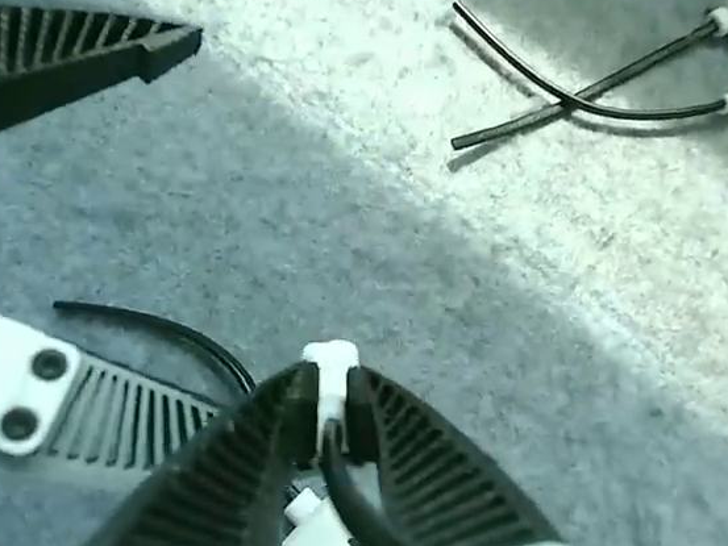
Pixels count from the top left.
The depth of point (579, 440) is 21.7 cm.
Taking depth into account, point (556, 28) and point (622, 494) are 19.4 cm apart.
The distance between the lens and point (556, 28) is 26.2 cm.
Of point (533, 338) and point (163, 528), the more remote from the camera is point (533, 338).
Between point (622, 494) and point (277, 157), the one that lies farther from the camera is point (277, 157).
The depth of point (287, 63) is 26.0 cm.
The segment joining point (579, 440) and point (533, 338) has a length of 4.0 cm.
